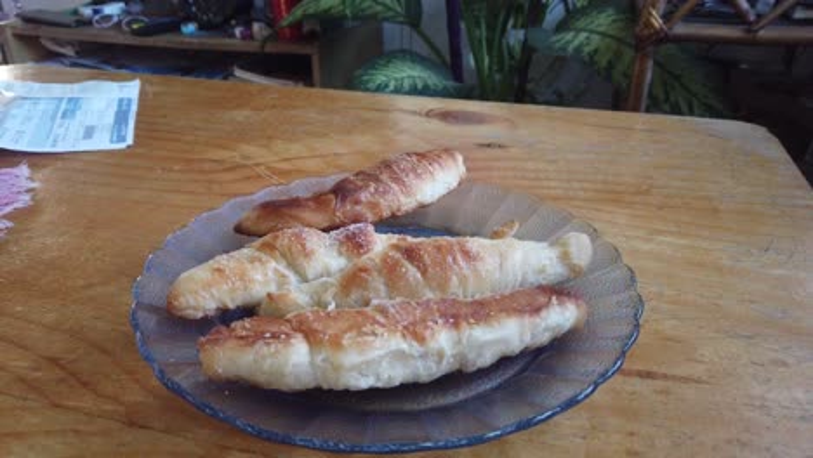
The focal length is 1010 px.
Q: Please tell me the depth of the surface at [721, 349] as seen from the camera. A rough figure will do.
A: ~57 cm.
Q: Give me the range from the camera to the baked pastry at [386, 342]. A rough figure will do.
A: ~47 cm.
Q: Estimate the camera's range to the textured glass dish. A rough figure will do.
A: ~49 cm.
Q: What's the depth to the surface at [358, 278]? A rough figure will do.
A: ~53 cm.
Q: Depth estimate for the surface at [657, 363], please. A rough figure will do.
A: ~56 cm.
Q: How far back from the lens is the surface at [577, 254]? A rough figure will do.
A: ~56 cm.
